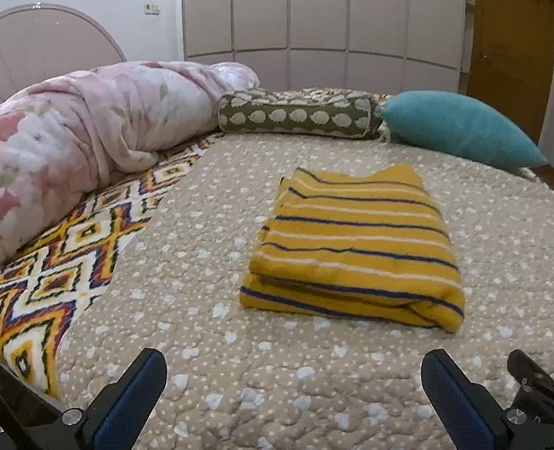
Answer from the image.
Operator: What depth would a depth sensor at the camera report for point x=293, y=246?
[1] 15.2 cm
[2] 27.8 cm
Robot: [2]
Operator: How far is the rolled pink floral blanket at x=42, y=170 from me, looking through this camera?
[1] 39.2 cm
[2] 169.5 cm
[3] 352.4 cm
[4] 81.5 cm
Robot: [1]
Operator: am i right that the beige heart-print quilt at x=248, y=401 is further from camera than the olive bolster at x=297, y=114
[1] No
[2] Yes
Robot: [1]
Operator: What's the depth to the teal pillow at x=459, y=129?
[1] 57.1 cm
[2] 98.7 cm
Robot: [1]
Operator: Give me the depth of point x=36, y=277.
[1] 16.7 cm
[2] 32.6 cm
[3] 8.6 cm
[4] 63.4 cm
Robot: [2]
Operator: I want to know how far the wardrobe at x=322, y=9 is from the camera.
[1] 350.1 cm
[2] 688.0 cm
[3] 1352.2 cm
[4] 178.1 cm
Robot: [4]
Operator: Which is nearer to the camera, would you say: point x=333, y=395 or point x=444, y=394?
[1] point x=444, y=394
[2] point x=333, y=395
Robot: [1]
